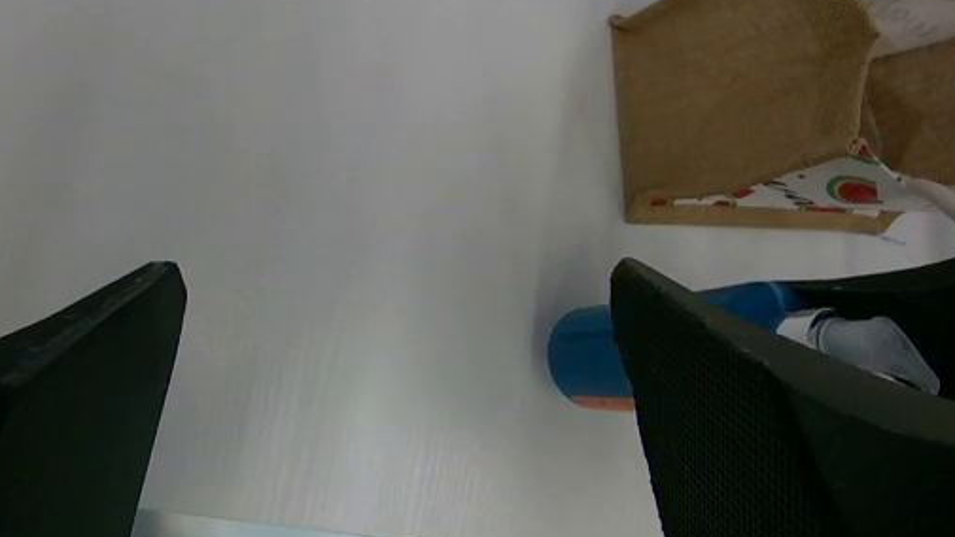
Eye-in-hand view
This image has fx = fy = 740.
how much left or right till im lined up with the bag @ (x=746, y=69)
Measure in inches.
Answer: 7.7 in right
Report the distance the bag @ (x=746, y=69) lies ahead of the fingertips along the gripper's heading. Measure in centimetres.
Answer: 22.9 cm
